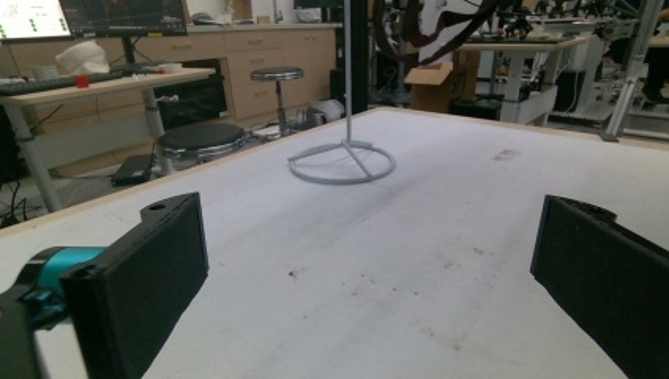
please estimate depth for the point at (571, 29)
In m, please. Leave out the unit.
1.65
what is the distance from camera to the point at (70, 201) minus the distance to the point at (335, 315)
In m, please. Leave out the unit.
1.67
depth of the point at (166, 73)
In m, please. Leave out the unit.
1.56
Depth reading at the point at (246, 338), in m? Leave out the unit.
0.20
Find the depth of the point at (357, 221). In m, please. Leave out the unit.
0.32
Compute the depth of the point at (26, 26) in camera coordinates. In m, please. Leave out the unit.
1.29
